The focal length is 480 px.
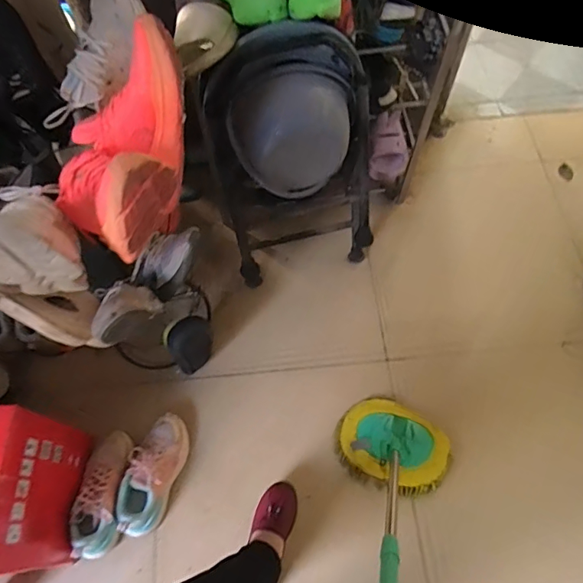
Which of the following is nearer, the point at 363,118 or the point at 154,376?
the point at 363,118

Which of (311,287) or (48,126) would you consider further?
(311,287)

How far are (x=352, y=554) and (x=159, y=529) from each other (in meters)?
0.428

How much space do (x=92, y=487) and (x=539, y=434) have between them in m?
1.035

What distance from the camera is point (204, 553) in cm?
104.6

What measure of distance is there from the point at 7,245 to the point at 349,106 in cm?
68.6

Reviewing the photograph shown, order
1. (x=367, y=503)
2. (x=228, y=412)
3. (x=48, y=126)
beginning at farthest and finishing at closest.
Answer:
(x=228, y=412) → (x=367, y=503) → (x=48, y=126)

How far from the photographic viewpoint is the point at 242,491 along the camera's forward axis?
1098 mm

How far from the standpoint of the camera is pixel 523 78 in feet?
4.984

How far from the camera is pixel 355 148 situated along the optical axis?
104.6 cm

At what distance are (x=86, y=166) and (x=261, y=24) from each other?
0.411 meters

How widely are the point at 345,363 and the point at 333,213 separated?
367 millimetres

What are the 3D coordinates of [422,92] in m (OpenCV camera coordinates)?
(0.309, -0.468, 1.130)

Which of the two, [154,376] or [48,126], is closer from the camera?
[48,126]

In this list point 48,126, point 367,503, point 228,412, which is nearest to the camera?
point 48,126

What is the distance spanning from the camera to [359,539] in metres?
1.036

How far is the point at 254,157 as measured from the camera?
0.918m

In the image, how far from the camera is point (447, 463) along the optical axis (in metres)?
1.096

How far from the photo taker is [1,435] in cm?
83.6

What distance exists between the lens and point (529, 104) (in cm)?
149.9

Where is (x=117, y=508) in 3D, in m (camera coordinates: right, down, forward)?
(-0.366, 0.456, 1.007)

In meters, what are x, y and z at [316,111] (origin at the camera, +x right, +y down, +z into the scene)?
(0.047, -0.338, 0.900)

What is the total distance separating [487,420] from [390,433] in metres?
0.290
